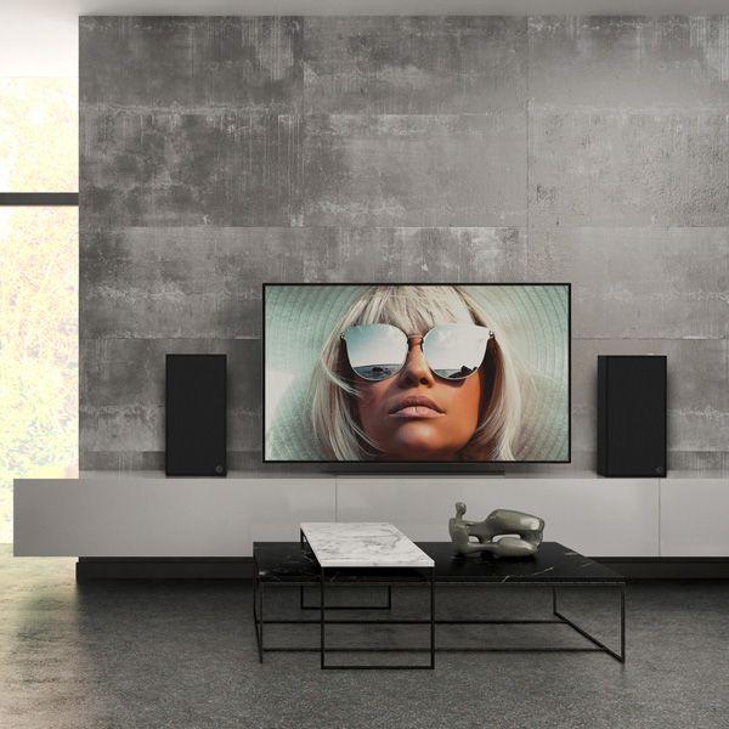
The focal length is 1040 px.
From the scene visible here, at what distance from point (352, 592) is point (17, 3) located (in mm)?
3598

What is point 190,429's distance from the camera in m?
5.57

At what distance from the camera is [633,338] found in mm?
5902

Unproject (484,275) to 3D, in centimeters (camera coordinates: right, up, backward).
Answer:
(68, 50, -588)

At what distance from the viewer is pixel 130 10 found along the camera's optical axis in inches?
229

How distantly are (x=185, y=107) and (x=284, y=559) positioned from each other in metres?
2.85

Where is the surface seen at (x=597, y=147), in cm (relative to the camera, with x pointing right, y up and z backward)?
(132, 123, -592)

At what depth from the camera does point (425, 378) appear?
5617 millimetres

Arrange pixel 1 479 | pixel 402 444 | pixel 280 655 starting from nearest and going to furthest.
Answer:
1. pixel 280 655
2. pixel 402 444
3. pixel 1 479

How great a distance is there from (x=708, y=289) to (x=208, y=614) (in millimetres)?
3297

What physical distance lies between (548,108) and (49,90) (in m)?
3.25

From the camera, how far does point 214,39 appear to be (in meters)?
5.90

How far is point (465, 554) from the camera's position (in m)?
4.39

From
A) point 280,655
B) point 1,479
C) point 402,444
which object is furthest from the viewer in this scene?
point 1,479

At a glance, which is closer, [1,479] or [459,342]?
[459,342]

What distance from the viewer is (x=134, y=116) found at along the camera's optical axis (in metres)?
5.87

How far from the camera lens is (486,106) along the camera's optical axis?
19.4 ft

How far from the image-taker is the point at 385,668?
12.6 ft

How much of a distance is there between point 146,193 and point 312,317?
47.3 inches

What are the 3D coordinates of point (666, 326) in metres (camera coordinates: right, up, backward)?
(1.71, 0.22, -5.91)

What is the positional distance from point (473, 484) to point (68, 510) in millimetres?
2115

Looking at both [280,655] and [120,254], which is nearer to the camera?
[280,655]
